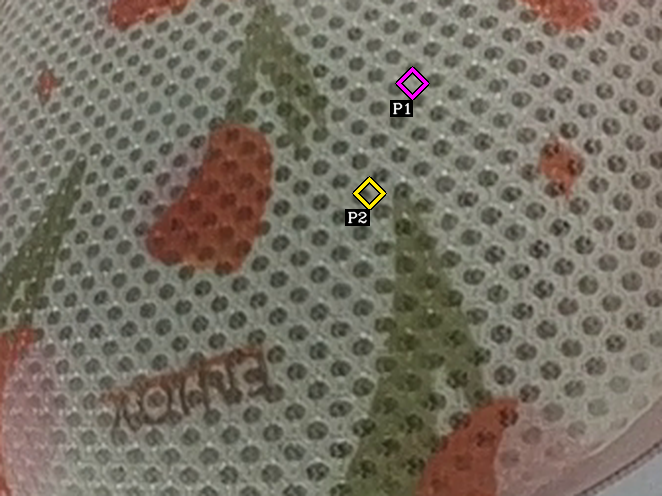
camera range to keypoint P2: 85 millimetres.
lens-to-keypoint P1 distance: 85 millimetres.
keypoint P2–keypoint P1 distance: 15 millimetres.
